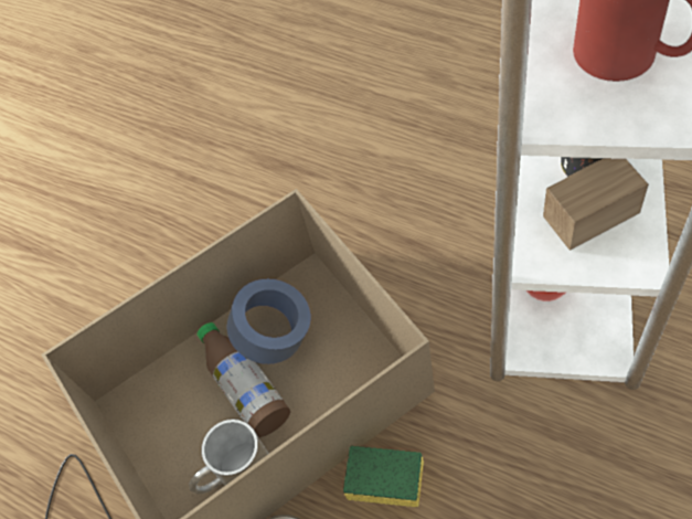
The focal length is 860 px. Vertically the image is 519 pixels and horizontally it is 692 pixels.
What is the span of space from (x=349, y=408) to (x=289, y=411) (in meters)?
0.159

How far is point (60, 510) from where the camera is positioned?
3.928 feet

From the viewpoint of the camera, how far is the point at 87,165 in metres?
1.500

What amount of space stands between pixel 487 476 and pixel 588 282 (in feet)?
1.081

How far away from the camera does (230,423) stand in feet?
3.713

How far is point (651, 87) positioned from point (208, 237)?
807mm

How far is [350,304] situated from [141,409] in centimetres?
33.7

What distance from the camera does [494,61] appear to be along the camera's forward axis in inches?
59.07

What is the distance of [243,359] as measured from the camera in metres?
1.211

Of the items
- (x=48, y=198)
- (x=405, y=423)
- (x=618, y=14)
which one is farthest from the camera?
(x=48, y=198)

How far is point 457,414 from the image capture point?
1189mm

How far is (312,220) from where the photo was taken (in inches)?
47.86

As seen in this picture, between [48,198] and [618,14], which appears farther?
[48,198]

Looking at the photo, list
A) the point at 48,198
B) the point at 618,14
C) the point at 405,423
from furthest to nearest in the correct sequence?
the point at 48,198, the point at 405,423, the point at 618,14

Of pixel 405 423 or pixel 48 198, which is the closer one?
pixel 405 423

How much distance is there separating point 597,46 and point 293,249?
0.652 metres

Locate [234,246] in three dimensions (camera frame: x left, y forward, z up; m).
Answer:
(0.155, 1.209, 0.018)

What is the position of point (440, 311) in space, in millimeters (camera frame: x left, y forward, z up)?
(-140, 1271, -78)

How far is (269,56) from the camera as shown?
1.574 metres

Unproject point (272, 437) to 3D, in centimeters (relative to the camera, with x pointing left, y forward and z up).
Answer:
(10.3, 120.5, -24.8)

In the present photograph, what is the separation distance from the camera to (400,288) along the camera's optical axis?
1.300m

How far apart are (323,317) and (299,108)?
411 millimetres
